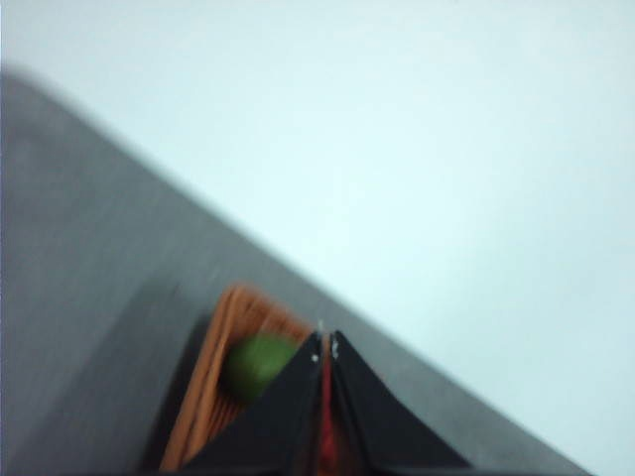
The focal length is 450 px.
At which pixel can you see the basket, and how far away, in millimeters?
(214,367), 283 millimeters

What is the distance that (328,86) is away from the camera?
2.171ft

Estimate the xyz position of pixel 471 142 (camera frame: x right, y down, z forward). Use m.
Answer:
(0.218, -0.147, 0.697)

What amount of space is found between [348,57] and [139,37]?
0.296 m

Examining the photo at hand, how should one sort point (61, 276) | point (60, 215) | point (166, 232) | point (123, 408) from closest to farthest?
point (123, 408), point (61, 276), point (60, 215), point (166, 232)

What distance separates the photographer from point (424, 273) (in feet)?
2.559

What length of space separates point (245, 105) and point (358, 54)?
0.594 feet

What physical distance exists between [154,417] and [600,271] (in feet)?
2.473

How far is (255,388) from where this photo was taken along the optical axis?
358 millimetres

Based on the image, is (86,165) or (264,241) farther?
(264,241)

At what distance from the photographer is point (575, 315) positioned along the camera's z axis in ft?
2.650

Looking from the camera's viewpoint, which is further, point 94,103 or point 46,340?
point 94,103

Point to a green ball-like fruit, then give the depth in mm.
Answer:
(256, 363), 351 mm

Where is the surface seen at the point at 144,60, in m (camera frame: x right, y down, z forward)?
(-0.267, -0.253, 0.650)

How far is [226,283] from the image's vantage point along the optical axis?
52.9cm

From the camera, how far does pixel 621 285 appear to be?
2.589ft

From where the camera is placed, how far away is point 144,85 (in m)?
0.664

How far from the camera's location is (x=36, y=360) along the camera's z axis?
28.0 centimetres

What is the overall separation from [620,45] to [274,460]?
79.1 centimetres
